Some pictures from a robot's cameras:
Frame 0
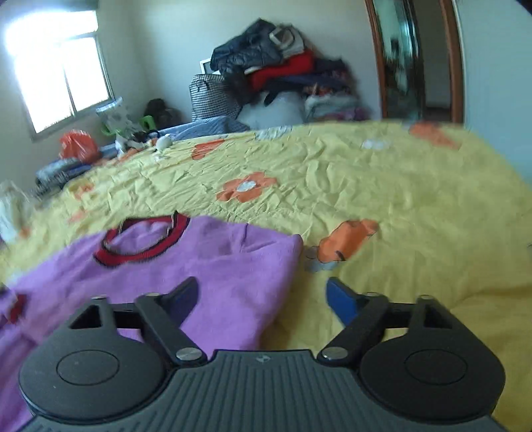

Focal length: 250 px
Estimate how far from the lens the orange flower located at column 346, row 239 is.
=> ~246 millimetres
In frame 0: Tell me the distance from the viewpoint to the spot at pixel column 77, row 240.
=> ~362 millimetres
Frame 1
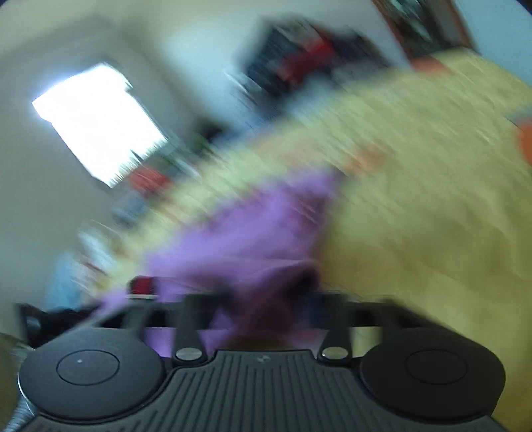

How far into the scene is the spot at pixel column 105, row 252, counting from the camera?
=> ~940 millimetres
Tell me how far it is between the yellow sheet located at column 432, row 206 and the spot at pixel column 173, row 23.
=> ~3412 millimetres
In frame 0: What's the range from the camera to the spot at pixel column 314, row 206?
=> ~311 millimetres
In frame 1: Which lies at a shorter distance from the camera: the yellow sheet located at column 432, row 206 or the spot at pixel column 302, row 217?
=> The yellow sheet located at column 432, row 206
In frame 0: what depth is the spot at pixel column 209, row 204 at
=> ~380 millimetres
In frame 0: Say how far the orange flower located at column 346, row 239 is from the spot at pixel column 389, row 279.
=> ~67 millimetres
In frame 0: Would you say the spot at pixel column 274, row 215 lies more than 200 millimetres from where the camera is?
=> Yep
